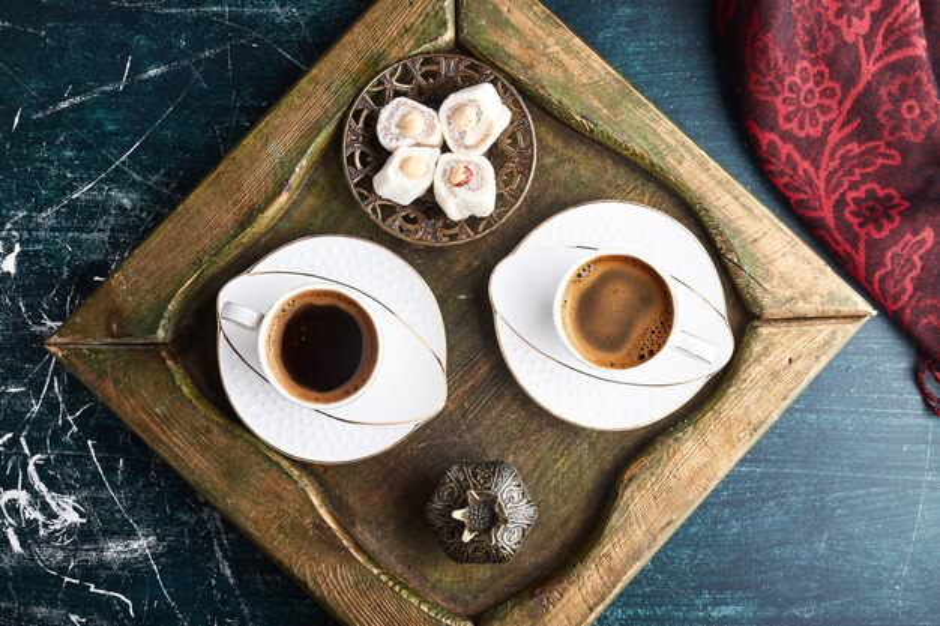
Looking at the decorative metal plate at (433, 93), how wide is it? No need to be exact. about 4 inches
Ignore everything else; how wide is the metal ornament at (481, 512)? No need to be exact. about 2 inches
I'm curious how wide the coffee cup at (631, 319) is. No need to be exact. about 2 inches
